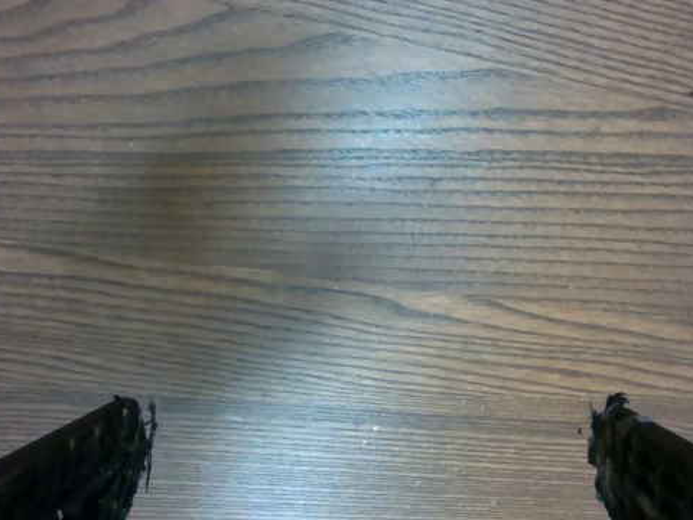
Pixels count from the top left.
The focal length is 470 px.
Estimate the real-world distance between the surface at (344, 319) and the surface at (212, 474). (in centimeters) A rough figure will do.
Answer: 11cm.
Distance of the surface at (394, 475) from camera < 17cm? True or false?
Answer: False.
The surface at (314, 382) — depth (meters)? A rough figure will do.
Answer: 0.26m.
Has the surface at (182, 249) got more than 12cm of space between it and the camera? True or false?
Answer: True.
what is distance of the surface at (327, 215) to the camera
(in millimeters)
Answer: 238mm.
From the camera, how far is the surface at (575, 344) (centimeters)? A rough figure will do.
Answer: 27cm.
